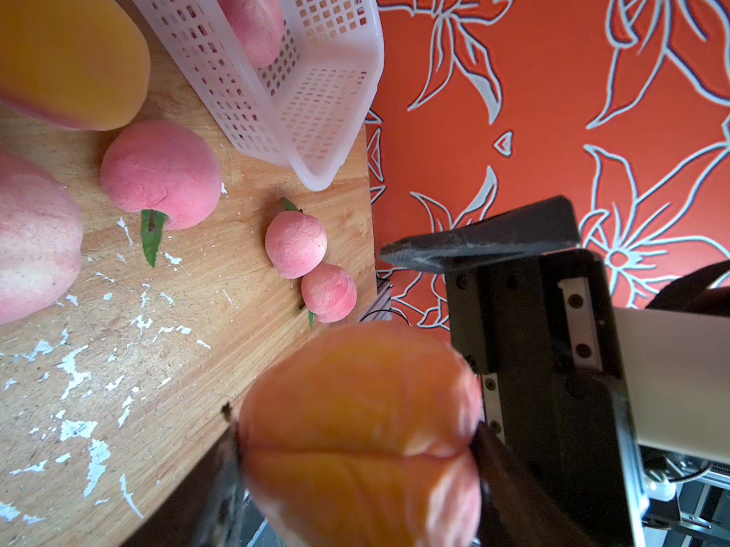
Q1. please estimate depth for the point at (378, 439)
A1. about 7.1 cm

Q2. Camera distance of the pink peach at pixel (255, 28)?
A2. about 24.7 cm

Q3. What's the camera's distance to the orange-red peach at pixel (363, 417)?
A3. about 7.3 cm

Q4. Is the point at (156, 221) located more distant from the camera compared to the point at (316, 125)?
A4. no

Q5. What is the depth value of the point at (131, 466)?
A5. about 24.9 cm

